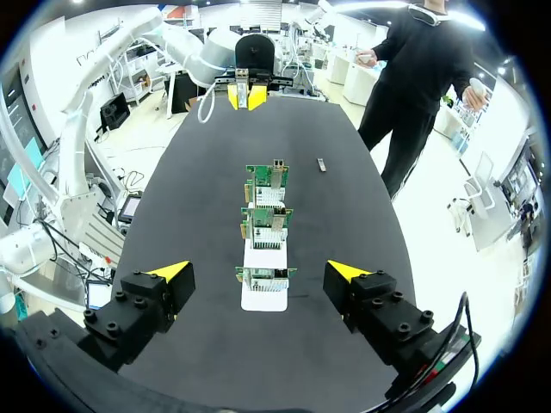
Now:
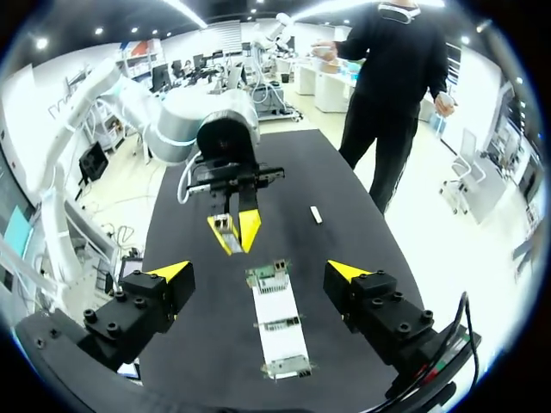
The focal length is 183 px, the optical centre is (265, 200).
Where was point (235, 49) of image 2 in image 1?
[273, 27]
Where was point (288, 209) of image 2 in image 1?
[296, 154]
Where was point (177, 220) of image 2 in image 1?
[192, 148]
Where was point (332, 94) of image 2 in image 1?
[361, 86]
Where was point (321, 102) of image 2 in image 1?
[349, 93]
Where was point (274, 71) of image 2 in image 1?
[308, 55]
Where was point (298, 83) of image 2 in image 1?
[330, 71]
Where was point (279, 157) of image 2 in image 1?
[298, 118]
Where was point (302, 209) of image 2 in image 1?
[309, 156]
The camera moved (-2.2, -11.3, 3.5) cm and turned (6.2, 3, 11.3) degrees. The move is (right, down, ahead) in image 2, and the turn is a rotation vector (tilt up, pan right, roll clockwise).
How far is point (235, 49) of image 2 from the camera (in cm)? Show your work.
In image 1: (273, 27)
Lens distortion: too large to triangulate
Depth by eye ≈ 363.9 cm
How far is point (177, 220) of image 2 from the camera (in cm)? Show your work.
In image 1: (192, 148)
Lens distortion: too large to triangulate
Depth by eye ≈ 48.2 cm
